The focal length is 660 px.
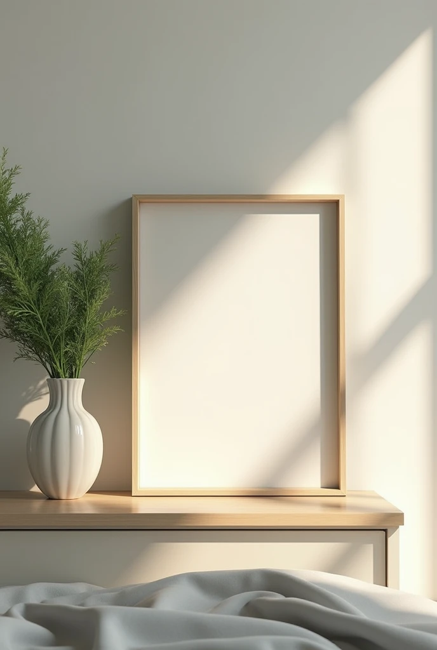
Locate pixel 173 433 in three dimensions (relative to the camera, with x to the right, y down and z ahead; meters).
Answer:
(-0.13, 0.32, 1.93)

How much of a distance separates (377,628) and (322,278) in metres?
1.17

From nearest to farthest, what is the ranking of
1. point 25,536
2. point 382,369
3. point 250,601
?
point 250,601
point 25,536
point 382,369

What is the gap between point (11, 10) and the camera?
2.01 meters

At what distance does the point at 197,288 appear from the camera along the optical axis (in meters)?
1.95

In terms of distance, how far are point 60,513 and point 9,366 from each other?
56cm

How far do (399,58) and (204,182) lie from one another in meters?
0.71

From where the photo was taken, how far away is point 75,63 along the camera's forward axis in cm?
201

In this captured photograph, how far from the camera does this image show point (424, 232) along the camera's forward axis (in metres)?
2.01

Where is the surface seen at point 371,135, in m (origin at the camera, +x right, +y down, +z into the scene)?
(0.47, -0.58, 2.02)

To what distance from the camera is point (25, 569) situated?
5.26 ft

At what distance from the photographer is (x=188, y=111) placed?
2.01 metres

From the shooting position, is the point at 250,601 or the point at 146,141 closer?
the point at 250,601

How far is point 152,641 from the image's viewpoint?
983 mm

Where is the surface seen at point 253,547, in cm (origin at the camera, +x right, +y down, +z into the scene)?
(8, 54, 162)

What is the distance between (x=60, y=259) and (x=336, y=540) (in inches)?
43.8

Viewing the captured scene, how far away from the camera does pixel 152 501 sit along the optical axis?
1.80 meters

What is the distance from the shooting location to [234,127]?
6.59ft

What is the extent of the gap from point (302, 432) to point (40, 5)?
1511mm

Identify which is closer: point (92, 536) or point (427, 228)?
point (92, 536)

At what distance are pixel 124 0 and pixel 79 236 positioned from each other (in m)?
0.73

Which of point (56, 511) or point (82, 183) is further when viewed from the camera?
point (82, 183)

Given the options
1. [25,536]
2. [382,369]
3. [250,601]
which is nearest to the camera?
[250,601]
